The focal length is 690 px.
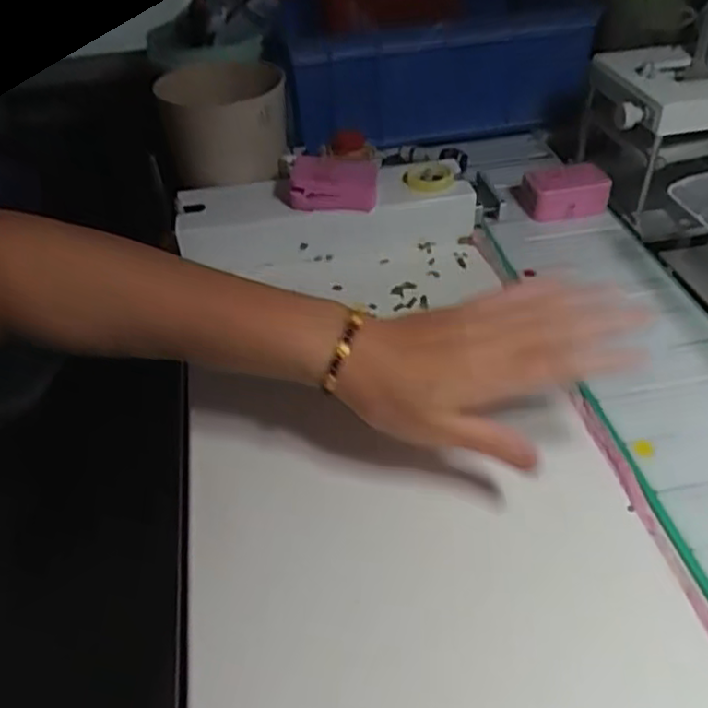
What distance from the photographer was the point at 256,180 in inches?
25.75

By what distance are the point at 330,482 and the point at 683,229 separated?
1.315 feet

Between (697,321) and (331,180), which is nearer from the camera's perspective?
(697,321)

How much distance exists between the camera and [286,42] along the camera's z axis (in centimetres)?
72.7

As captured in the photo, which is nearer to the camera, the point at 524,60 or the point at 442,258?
the point at 442,258

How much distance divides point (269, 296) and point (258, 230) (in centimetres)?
21.0

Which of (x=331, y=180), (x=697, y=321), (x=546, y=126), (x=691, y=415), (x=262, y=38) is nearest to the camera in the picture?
(x=691, y=415)

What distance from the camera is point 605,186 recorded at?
2.029 ft

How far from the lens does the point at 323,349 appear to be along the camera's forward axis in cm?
38.6

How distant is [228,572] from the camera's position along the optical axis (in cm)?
46.9

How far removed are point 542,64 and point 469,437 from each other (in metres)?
0.561

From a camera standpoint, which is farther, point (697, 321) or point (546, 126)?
point (546, 126)

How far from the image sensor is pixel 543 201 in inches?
24.33

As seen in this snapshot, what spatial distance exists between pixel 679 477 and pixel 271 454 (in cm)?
24.7

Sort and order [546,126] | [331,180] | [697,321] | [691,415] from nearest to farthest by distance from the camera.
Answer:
1. [691,415]
2. [697,321]
3. [331,180]
4. [546,126]

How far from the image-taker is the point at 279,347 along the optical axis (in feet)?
1.288

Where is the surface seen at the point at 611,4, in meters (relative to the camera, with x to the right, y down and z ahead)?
(0.253, -0.343, 0.680)

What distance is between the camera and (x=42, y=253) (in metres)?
0.391

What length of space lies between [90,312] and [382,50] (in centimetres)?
47.1

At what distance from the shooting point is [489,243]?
61.7 cm

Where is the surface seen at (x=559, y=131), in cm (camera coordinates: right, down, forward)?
(23.7, -25.7, 80.1)

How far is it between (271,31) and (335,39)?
0.222ft

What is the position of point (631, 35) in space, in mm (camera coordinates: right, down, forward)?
(282, -323, 704)
